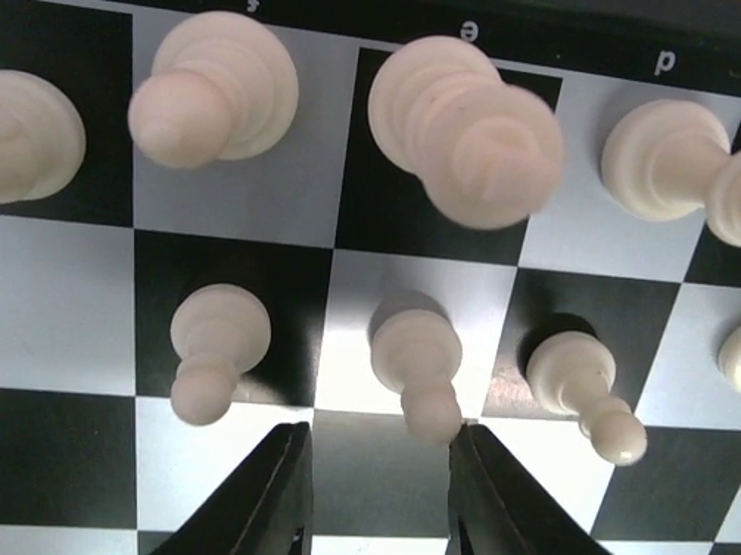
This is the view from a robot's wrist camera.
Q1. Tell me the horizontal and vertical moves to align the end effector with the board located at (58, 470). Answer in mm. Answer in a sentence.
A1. Aligning the claw with the board located at (58, 470) in the gripper's own frame takes 60 mm left and 10 mm down.

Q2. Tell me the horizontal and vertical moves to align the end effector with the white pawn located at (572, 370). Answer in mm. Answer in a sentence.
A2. Aligning the claw with the white pawn located at (572, 370) in the gripper's own frame takes 32 mm right and 11 mm up.

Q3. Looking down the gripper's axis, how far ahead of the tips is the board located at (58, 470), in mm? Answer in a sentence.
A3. Moving straight along its axis, the tool tip reaches the level of the board located at (58, 470) after 6 mm.

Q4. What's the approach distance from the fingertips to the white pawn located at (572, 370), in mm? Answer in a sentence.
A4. The gripper's remaining advance to be level with the white pawn located at (572, 370) is 9 mm.

